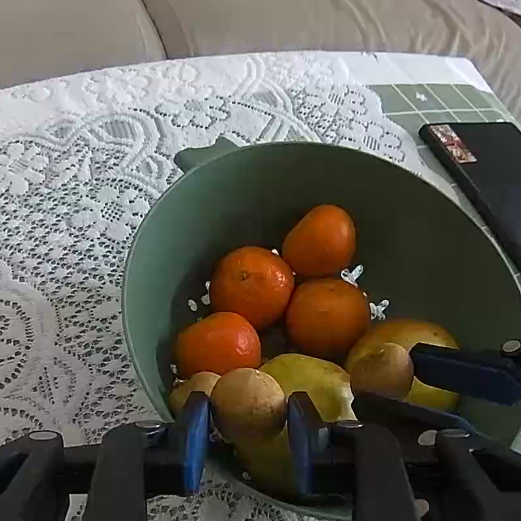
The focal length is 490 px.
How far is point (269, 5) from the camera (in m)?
0.533
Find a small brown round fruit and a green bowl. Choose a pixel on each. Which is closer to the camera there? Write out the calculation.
Small brown round fruit: at (249, 401), depth ≈ 15.0 cm
Green bowl: at (426, 258), depth ≈ 27.5 cm
Depths: 15.0 < 27.5
Answer: small brown round fruit
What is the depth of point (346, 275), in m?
0.312
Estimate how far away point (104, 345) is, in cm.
26.0
